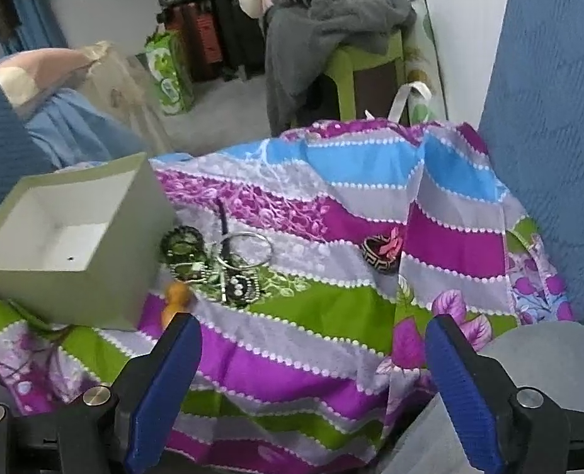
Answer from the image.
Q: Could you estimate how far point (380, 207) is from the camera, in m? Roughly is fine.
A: 0.47 m
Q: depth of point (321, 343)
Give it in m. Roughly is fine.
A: 0.36 m
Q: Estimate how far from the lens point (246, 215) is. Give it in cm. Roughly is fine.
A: 49 cm
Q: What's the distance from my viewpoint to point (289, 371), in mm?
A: 345 mm
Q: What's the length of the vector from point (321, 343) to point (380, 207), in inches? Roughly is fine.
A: 8 in
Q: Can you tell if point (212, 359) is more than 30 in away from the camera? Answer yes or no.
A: no
